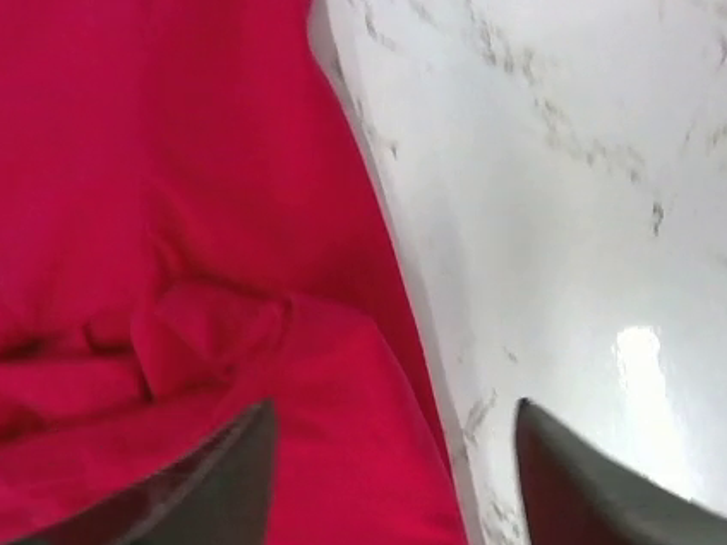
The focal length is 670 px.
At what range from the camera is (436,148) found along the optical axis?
0.22 metres

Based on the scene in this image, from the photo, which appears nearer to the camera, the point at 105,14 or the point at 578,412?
the point at 578,412

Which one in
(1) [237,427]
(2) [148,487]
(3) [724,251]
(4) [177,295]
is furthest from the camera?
(4) [177,295]

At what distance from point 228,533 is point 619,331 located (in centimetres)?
14.6

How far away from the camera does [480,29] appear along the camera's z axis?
8.43 inches

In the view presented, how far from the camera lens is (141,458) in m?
0.23

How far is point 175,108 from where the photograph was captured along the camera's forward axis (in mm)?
233

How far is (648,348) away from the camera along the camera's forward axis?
0.20 metres

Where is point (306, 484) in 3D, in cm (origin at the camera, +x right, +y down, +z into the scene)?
(-1.9, 7.2, 22.4)

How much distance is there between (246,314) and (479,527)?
107 mm

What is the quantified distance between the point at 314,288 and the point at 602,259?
0.09m

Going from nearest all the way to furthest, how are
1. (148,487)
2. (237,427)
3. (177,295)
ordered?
(148,487), (237,427), (177,295)

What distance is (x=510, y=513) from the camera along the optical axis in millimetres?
217

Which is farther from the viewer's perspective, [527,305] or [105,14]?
[105,14]

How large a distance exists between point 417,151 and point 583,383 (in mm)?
92

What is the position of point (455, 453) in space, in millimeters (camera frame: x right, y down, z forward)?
(31, 61, 222)

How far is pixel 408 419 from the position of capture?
211mm

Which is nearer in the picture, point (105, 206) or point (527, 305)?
point (527, 305)

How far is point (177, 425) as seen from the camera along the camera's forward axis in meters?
0.23

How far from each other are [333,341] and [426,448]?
1.78 inches

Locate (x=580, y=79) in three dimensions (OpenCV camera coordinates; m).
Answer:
(0.067, -0.059, 0.207)

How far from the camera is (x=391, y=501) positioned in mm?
219

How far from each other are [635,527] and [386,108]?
0.17 m
